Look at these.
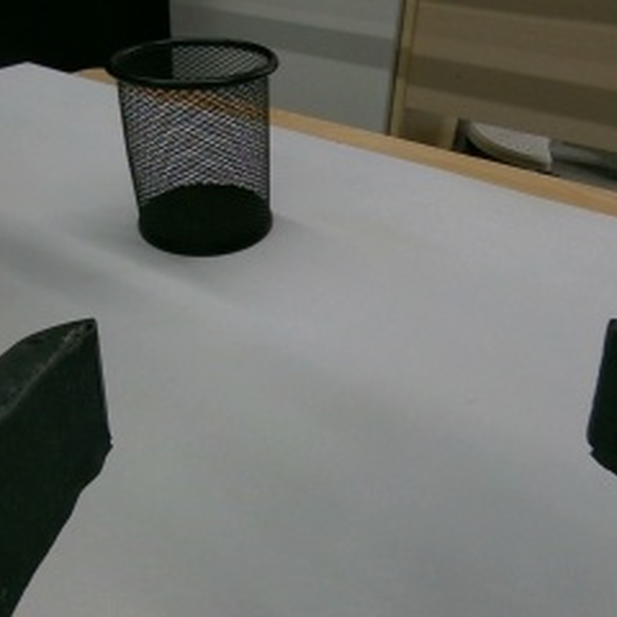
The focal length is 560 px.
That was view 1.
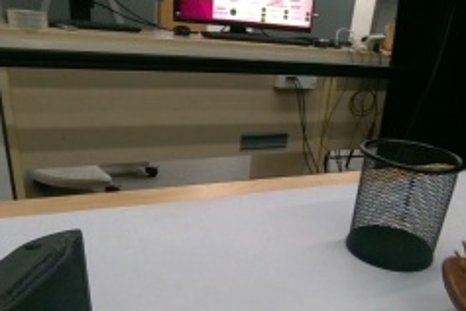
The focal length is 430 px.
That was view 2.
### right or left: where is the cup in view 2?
Right.

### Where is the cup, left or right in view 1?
Left.

